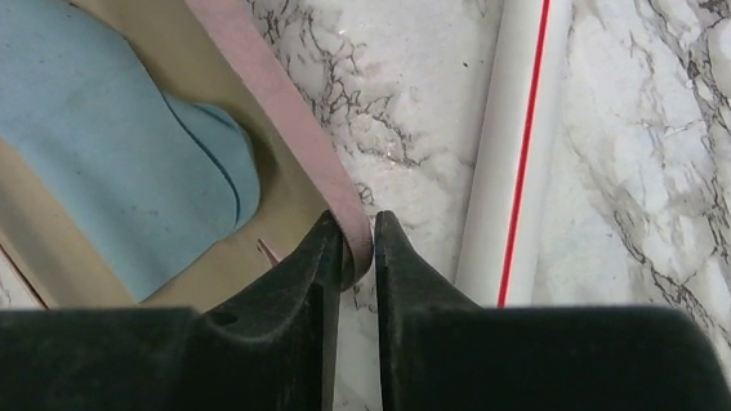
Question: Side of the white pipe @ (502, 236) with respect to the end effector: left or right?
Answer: The white pipe @ (502, 236)? right.

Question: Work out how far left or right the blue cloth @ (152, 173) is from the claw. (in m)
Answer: 0.07 m left.

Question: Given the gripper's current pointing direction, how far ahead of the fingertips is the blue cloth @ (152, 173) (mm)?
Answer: About 18 mm.

